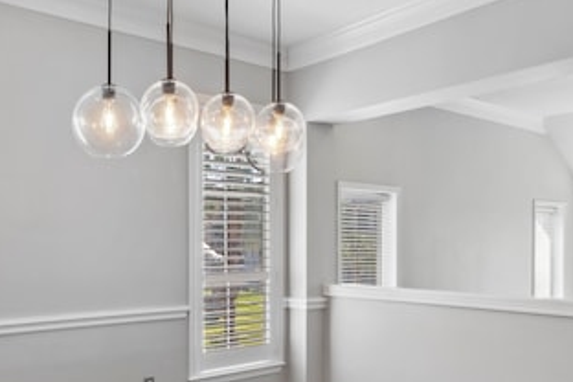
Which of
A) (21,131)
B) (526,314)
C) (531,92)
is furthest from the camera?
(531,92)

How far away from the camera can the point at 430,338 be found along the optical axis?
438cm

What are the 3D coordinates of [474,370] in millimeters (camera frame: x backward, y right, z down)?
(-4134, 1253, 1238)

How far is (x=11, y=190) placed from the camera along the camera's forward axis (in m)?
3.25

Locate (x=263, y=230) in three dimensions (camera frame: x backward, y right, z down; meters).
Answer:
(-4.78, -0.20, 0.33)

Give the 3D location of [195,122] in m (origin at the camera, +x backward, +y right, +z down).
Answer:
(-2.15, -0.34, -0.25)

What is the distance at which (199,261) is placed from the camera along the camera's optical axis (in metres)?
4.22

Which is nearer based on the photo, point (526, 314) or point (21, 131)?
point (21, 131)

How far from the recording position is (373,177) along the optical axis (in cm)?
562

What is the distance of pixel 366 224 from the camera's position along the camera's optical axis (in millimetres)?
5742

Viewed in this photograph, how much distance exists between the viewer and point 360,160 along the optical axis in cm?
551

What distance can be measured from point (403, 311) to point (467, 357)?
0.57 meters

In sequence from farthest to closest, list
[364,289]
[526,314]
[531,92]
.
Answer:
[531,92]
[364,289]
[526,314]

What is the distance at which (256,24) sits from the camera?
4356 millimetres

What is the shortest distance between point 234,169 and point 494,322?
210 centimetres

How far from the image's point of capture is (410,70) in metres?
4.22

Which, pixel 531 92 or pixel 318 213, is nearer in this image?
pixel 318 213

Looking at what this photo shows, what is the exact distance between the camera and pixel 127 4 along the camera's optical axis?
3810 mm

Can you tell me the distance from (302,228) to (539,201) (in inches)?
164

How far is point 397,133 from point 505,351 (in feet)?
8.32

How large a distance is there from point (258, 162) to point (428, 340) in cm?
255

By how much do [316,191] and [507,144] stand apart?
3.33 metres

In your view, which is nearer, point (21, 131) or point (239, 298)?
point (21, 131)
